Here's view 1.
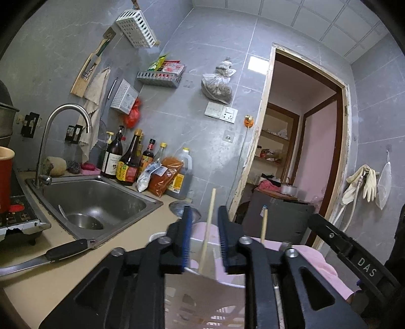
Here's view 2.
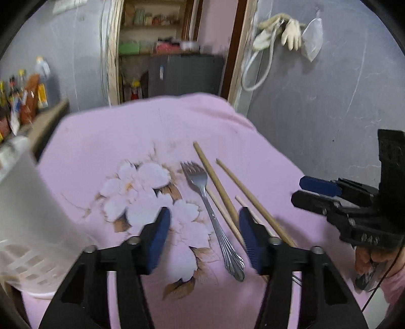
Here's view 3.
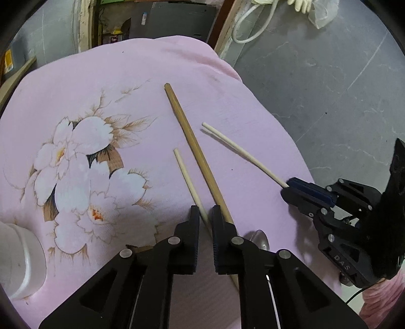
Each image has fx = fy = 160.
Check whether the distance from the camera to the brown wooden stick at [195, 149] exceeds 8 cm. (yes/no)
Yes
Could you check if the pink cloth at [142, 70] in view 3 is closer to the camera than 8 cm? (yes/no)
No
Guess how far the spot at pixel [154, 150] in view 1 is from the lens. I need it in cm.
83.8 cm
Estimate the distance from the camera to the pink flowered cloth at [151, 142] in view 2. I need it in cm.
25.3 cm
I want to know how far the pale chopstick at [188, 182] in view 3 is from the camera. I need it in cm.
12.9 cm
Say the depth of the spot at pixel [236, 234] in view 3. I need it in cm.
8.6 cm
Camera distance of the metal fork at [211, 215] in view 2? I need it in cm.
17.2 cm
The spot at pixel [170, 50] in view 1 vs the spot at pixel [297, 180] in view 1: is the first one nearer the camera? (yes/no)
Yes
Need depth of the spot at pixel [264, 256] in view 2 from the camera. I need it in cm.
6.6 cm
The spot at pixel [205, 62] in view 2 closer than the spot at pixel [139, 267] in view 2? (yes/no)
No
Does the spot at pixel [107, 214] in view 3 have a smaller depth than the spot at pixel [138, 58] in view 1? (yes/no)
Yes
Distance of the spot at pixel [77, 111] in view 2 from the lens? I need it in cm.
50.1 cm
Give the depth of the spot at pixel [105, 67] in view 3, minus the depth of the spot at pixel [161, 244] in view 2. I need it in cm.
8.1 cm
